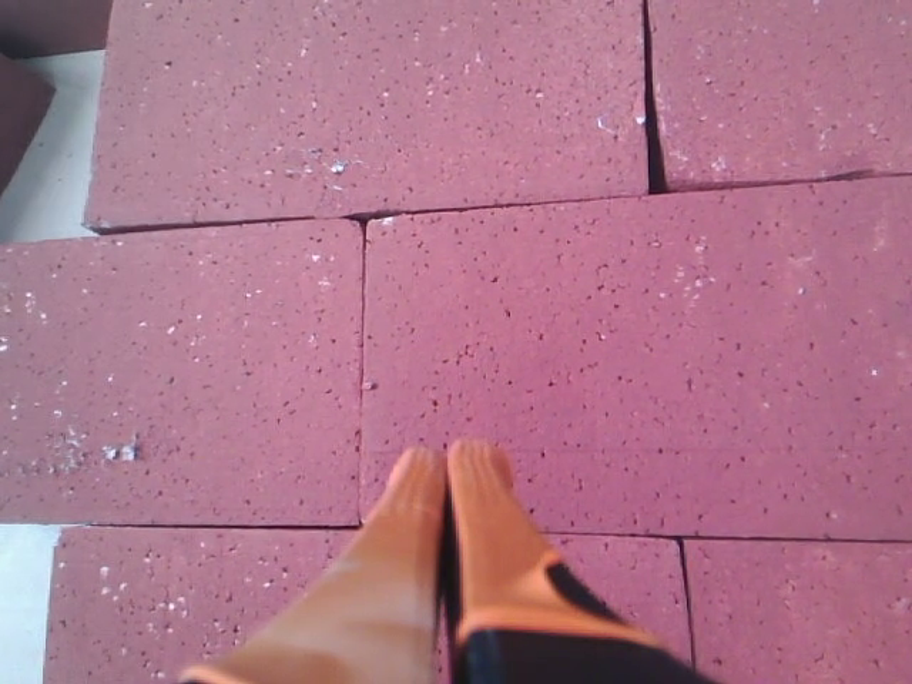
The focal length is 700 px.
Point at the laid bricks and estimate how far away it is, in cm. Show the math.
Position in the image: (499, 328)
Endpoints: (636, 198), (636, 533)
Apparent size = 533 - 198 = 335 px
Actual size ≈ 11.9 cm
Distance = focal length * actual size / apparent size = 700 * 11.9 / 335 = 24.9 cm
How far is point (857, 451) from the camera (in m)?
0.228
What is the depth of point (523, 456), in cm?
25.0
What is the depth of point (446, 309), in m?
0.267
